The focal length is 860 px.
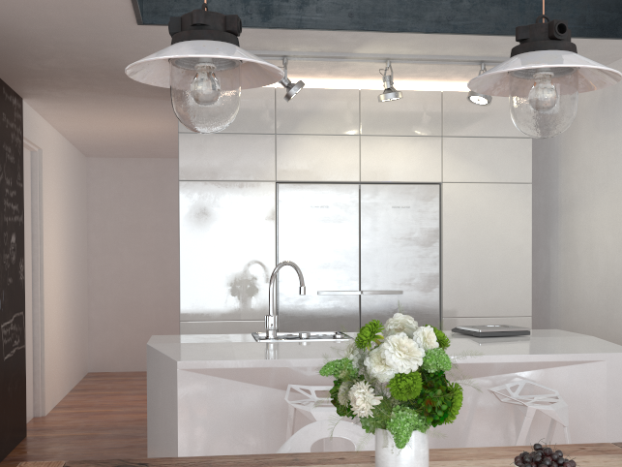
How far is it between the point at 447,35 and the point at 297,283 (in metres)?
1.92

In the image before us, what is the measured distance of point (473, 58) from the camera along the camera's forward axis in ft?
16.9

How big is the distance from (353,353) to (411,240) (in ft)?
12.5

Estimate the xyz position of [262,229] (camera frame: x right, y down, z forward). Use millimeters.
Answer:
(-319, -27, 5667)

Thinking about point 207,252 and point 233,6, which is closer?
point 233,6

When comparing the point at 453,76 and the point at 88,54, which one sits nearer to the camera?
the point at 88,54

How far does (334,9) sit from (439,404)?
298 cm

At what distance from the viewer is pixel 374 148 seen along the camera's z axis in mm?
5781

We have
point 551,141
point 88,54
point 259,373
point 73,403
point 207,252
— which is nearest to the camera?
point 259,373

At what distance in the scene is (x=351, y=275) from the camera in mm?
5745

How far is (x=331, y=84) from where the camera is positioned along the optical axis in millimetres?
5893

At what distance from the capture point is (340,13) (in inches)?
178

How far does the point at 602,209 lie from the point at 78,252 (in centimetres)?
584

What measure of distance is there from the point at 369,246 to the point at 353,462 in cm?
343

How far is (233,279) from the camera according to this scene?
18.5ft

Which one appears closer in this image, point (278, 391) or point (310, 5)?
point (278, 391)

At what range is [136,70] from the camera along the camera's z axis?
6.70ft

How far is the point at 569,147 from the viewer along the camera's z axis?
5928mm

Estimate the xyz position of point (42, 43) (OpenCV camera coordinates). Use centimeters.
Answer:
(-148, -105, 480)

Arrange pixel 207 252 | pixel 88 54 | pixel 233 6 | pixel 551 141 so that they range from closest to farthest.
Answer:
pixel 233 6 < pixel 88 54 < pixel 207 252 < pixel 551 141

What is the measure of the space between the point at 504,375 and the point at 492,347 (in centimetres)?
20

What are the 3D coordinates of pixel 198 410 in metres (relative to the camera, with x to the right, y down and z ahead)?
(-0.49, 0.77, 3.70)

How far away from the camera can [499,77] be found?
2.25 metres
